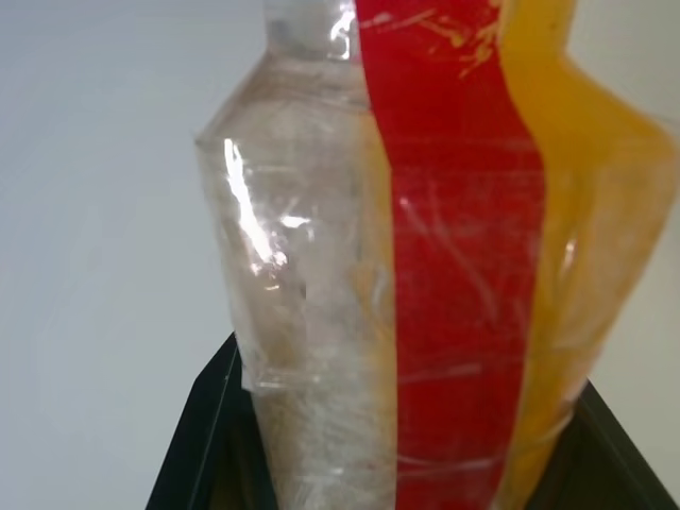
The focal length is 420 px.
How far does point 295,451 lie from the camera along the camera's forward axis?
70 millimetres

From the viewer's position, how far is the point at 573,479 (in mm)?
69

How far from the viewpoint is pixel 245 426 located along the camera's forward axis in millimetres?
66

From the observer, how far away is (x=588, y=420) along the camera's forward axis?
2.69 inches

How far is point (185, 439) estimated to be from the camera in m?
0.062

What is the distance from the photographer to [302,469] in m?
0.070

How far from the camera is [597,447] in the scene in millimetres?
66

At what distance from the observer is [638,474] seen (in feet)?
0.204

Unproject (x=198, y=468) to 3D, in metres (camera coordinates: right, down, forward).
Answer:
(-0.020, 0.030, 0.058)

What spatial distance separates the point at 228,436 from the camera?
0.063m
